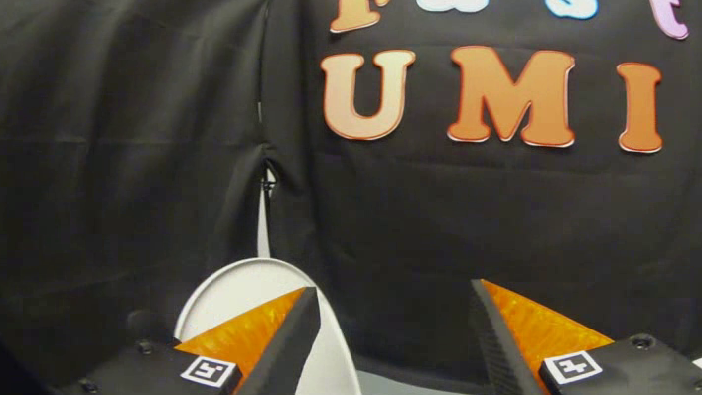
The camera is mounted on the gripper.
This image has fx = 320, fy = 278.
**Question:** What's the camera's distance to the surface at x=555, y=243 in cm? No need to be exact. Spell it out.
**Answer:** Eighty-one centimetres.

**Question:** Tell me if the surface at x=403, y=202 is beyond 80 centimetres from the camera.
**Answer:** Yes.

**Question:** If you stretched a string from the surface at x=145, y=203 straight to the surface at x=267, y=220, how long would it be in cm? No need to be exact. Spell it out.
**Answer:** Fifty-five centimetres.

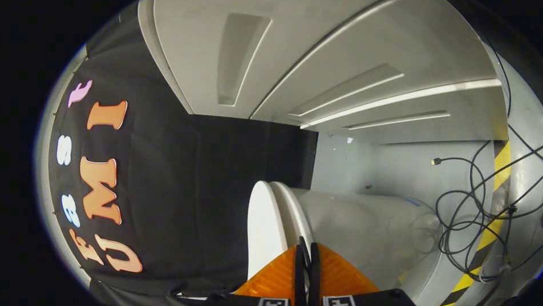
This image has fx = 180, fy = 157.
**Question:** What's the camera's distance to the surface at x=380, y=123 in cm? No need to be exact. Spell it out.
**Answer:** Twenty-five centimetres.

**Question:** Tell me if the surface at x=229, y=205 is beyond 50 centimetres from the camera.
**Answer:** Yes.

**Question:** If you stretched a string from the surface at x=347, y=151 straight to the surface at x=335, y=44, how long would it be in cm? No need to be exact. Spell it out.
**Answer:** Sixty centimetres.

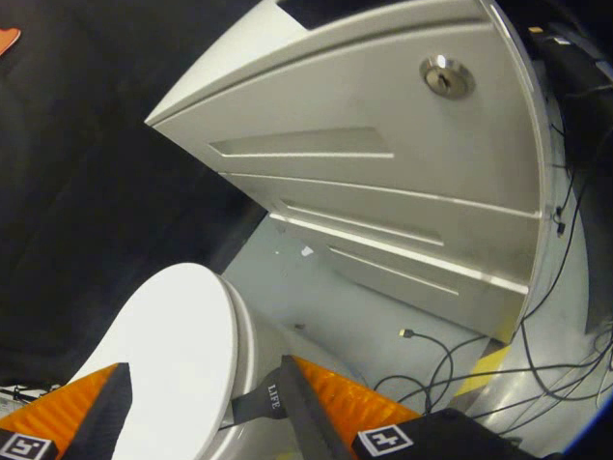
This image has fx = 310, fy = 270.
**Question:** What's the camera's distance to the surface at x=407, y=297 in cm? No need to be exact. Spell it out.
**Answer:** Forty-four centimetres.

**Question:** Tell me if the surface at x=133, y=150 is beyond 160 centimetres from the camera.
**Answer:** No.

**Question:** If you stretched a string from the surface at x=133, y=150 straight to the pale floor near x=350, y=307, how long would it be in cm? No need to be exact. Spell it out.
**Answer:** Seventy-four centimetres.

